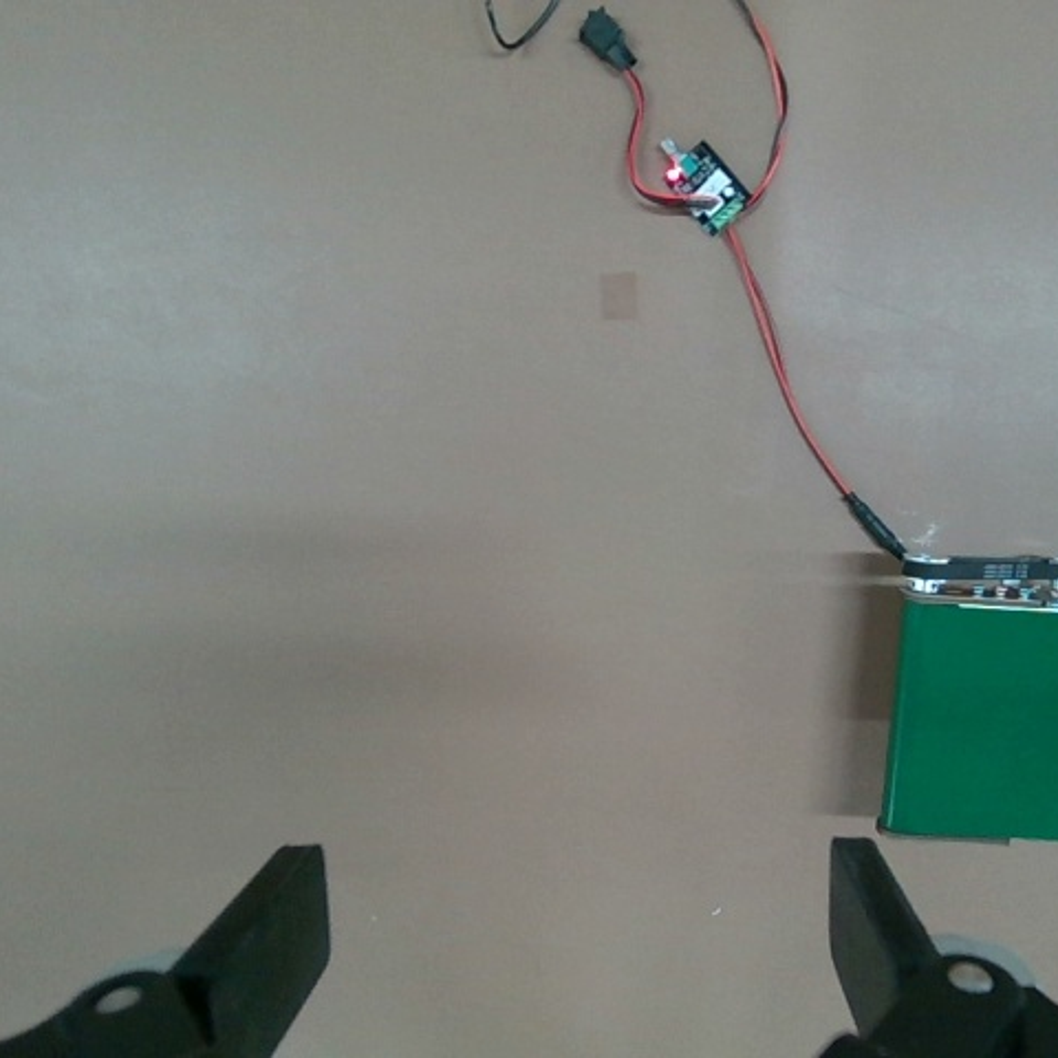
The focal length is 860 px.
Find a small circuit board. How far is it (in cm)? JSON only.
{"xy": [697, 170], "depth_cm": 53.8}
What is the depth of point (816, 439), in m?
0.568
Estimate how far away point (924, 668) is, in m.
0.521
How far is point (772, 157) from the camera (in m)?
0.539
